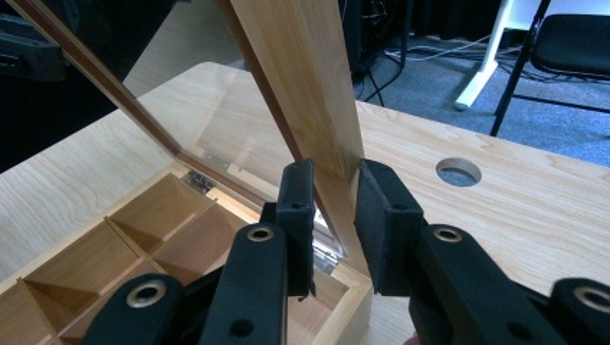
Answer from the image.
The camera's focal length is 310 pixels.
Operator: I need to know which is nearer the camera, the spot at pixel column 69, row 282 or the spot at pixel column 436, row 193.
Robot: Should be the spot at pixel column 69, row 282.
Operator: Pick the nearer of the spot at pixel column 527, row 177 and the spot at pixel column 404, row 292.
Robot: Pretty sure it's the spot at pixel column 404, row 292.
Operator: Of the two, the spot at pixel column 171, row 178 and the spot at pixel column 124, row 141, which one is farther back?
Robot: My answer is the spot at pixel column 124, row 141.
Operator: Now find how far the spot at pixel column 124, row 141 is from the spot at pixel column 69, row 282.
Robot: Best guess: 272 mm.
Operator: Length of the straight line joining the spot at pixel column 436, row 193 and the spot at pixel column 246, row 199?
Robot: Best guess: 214 mm.
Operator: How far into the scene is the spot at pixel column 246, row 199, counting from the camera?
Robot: Roughly 263 mm.
